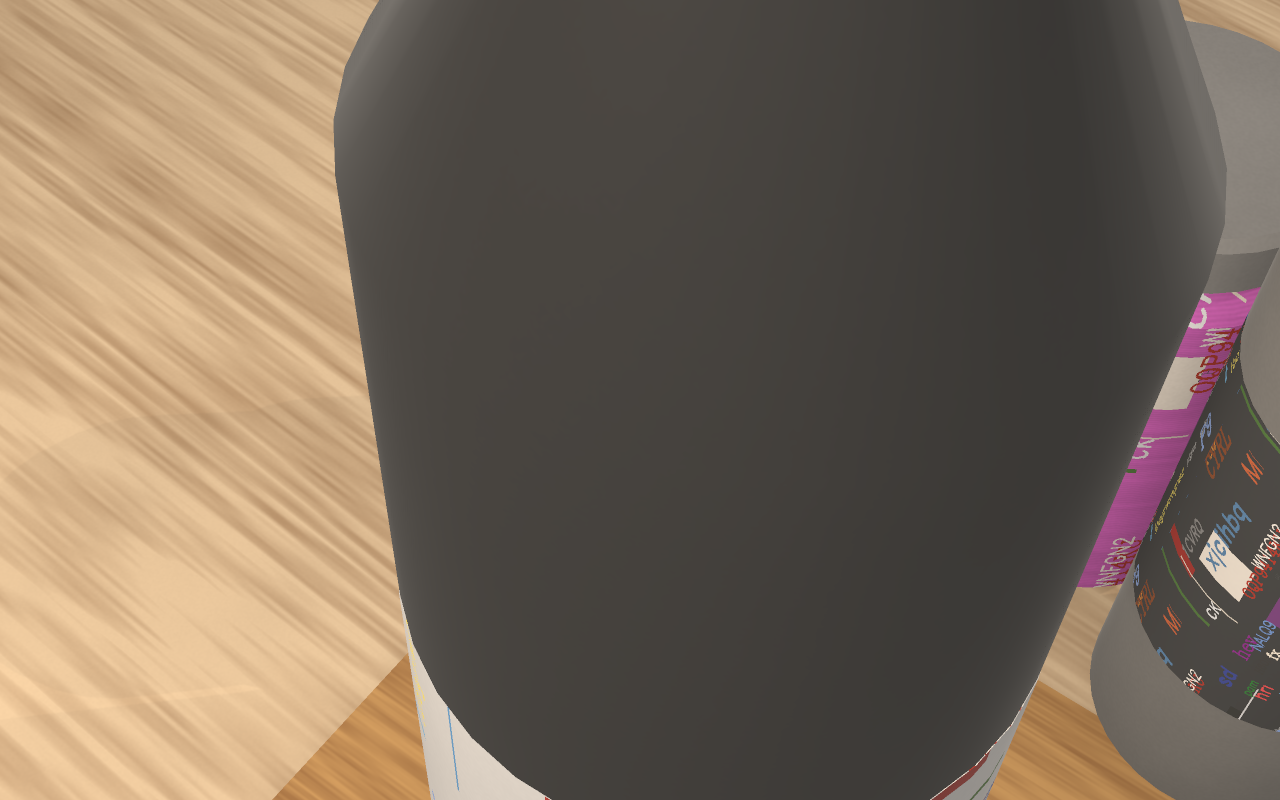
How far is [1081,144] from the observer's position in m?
0.146

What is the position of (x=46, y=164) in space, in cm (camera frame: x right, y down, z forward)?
(-16.4, -6.5, 49.3)

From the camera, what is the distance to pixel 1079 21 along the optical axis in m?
0.142

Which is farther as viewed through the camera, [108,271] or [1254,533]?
[108,271]

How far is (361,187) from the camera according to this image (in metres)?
0.165

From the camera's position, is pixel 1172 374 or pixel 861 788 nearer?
pixel 861 788

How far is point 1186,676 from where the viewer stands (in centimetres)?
35.6

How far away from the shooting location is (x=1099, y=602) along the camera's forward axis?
41.7 centimetres

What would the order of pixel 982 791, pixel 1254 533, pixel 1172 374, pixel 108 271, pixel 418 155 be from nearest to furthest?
pixel 418 155, pixel 982 791, pixel 1254 533, pixel 1172 374, pixel 108 271

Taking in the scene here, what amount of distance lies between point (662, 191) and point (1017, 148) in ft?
0.094

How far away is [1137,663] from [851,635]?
218 mm

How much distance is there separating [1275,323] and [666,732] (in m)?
0.154

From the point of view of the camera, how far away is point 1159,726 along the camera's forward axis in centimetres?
37.3

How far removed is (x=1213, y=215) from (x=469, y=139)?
0.230 feet

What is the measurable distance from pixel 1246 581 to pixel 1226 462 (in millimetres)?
24

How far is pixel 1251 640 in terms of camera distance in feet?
1.096

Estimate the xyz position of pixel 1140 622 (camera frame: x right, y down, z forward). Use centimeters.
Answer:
(10.3, 4.6, 36.6)

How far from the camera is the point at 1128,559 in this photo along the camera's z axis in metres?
0.404

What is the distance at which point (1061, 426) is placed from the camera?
0.155 meters

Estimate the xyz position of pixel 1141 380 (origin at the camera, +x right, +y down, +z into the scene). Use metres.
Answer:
(0.046, -0.002, 0.162)

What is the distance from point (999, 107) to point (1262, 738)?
0.252 m

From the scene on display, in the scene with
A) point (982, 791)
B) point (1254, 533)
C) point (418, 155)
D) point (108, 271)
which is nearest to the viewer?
point (418, 155)
